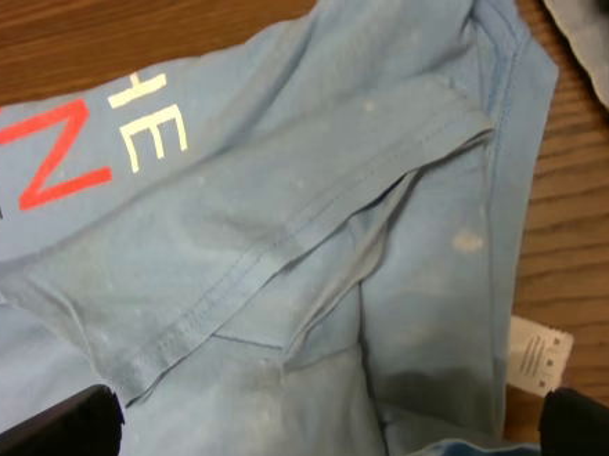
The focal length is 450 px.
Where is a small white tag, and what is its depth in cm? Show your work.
Pixel: (541, 344)
Edge pixels: (522, 389), (543, 326)
Span in the image = √((543 - 522)² + (389 - 326)²) = 66 px
True span ≈ 2.6 cm
Distance = focal length · true span / span in the image = 450 · 2.6 / 66 = 17.7 cm
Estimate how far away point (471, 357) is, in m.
0.172
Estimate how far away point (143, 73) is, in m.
0.208
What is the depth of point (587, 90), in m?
0.175
